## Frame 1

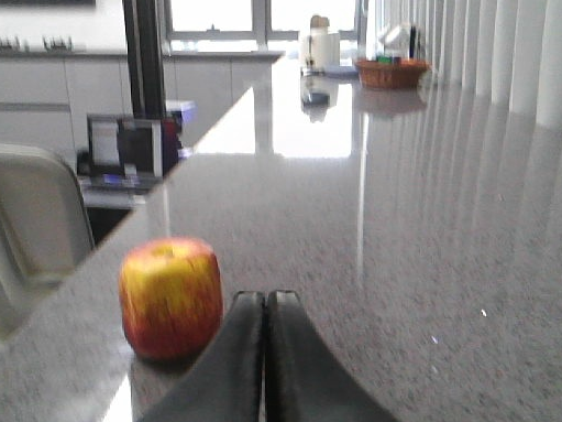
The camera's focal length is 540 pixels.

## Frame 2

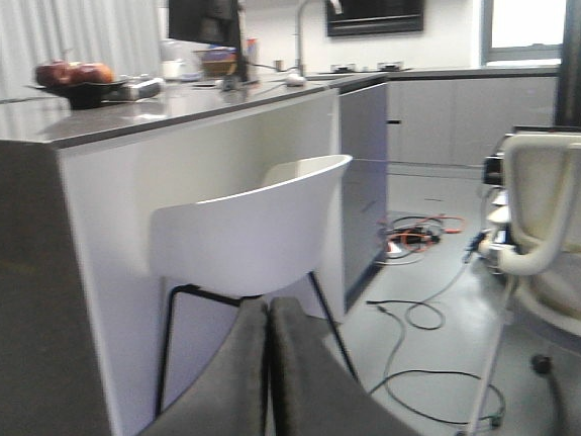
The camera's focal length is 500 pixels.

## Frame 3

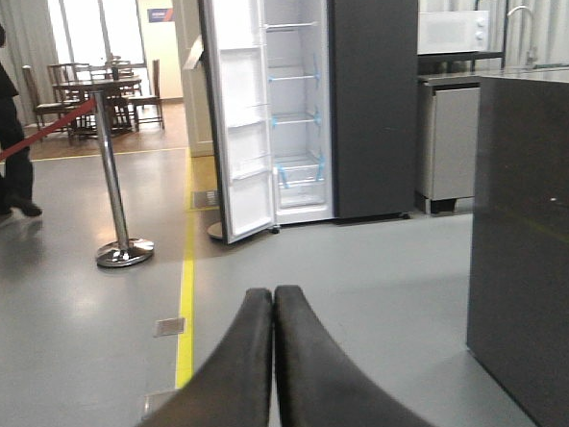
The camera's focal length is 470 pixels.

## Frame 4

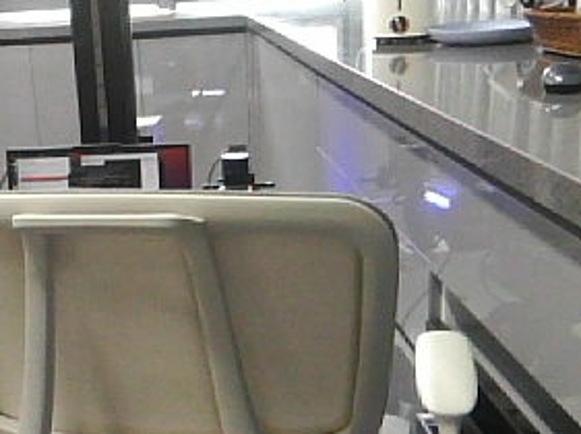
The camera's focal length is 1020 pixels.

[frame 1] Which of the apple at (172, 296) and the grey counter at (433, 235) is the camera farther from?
grey counter
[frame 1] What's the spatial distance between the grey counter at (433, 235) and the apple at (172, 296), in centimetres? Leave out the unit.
32.2
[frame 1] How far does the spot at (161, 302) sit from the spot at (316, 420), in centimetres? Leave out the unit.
26.6
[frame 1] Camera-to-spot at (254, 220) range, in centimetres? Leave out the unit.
60.5
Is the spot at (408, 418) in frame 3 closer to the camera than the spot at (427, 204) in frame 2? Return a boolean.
True
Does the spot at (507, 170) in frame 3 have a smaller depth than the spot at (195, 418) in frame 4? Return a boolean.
False
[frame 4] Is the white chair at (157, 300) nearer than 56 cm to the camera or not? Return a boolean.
False
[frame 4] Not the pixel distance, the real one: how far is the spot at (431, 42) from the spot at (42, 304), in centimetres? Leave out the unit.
156.7
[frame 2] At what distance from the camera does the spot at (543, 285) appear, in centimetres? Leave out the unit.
117.0
